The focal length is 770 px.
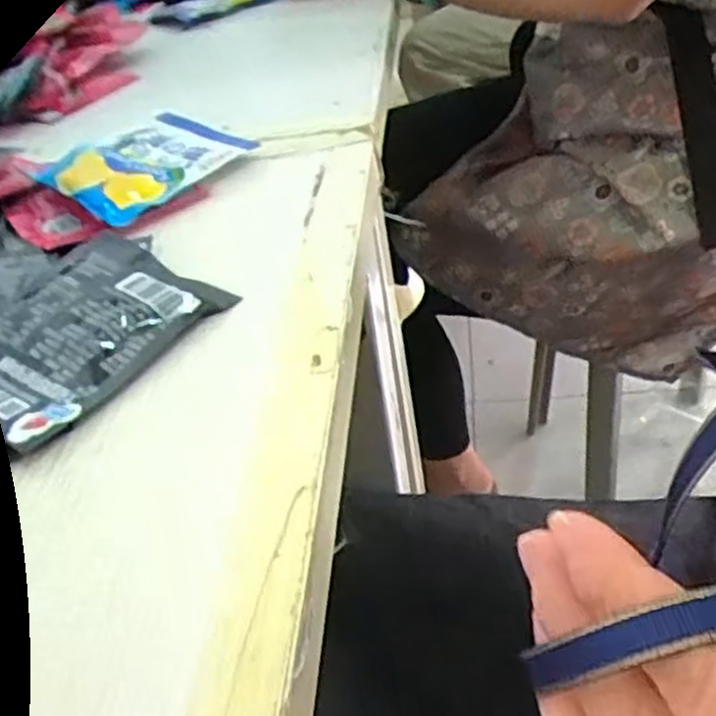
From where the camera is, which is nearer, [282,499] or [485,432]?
[282,499]

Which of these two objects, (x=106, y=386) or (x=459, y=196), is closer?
(x=106, y=386)

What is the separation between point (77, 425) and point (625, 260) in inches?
21.74

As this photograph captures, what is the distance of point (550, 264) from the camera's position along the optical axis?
721 mm

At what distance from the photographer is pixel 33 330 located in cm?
30.0

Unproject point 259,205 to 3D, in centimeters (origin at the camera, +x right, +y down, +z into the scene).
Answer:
(-4.9, -7.6, 38.0)

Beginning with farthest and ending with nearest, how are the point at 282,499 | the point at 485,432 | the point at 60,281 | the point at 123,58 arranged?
the point at 485,432 > the point at 123,58 > the point at 60,281 > the point at 282,499

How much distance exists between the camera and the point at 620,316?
75.9 centimetres

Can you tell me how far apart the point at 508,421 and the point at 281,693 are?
3.612 feet

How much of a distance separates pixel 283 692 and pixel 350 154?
29.8 cm

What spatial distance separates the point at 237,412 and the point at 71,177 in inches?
8.29

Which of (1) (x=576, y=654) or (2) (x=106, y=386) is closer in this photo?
(1) (x=576, y=654)

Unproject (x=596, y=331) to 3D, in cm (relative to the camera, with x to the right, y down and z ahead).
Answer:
(24.3, -2.7, 78.1)

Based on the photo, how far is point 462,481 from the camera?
3.509 feet

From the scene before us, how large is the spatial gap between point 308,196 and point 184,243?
6.9 cm

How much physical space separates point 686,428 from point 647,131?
2.110 feet

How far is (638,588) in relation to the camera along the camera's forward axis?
0.486 feet

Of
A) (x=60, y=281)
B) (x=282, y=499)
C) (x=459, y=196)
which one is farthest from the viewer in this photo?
(x=459, y=196)

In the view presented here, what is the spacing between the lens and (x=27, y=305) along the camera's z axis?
1.027ft

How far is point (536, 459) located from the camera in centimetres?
118.6

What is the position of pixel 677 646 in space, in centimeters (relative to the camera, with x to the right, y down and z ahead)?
(5.7, 5.2, 13.8)

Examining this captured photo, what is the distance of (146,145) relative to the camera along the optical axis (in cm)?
43.3

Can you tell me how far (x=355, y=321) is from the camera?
30.7cm
